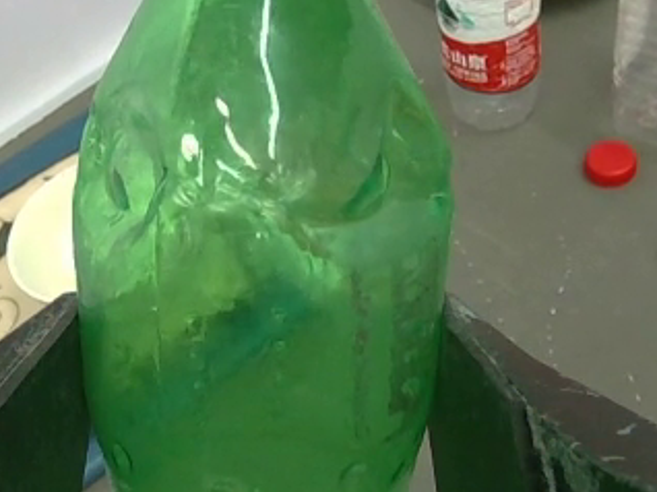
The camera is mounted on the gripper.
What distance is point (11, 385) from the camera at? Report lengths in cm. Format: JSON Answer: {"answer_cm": 9.7}
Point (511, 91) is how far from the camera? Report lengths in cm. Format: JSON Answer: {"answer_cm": 54.9}
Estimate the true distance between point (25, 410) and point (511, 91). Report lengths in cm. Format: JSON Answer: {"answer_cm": 49.3}
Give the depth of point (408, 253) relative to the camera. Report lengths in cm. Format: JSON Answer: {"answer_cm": 11.5}
